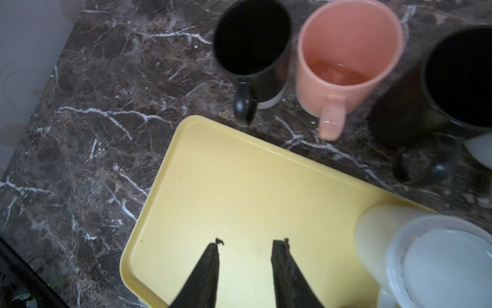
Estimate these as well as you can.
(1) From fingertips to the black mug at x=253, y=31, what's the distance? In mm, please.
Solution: 230 mm
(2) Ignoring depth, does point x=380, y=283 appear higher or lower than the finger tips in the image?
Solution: Lower
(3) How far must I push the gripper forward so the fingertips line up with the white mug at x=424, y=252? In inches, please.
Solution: 0.8 in
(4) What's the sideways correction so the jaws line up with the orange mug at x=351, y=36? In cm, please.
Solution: Right 12.0 cm
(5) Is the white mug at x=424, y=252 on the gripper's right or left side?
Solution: Right
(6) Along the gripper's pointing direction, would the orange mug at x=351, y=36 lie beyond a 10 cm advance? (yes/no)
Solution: Yes
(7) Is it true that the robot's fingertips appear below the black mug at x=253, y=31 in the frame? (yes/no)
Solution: Yes
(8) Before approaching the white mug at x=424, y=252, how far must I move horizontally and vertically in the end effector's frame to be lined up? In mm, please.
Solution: Right 137 mm, down 35 mm
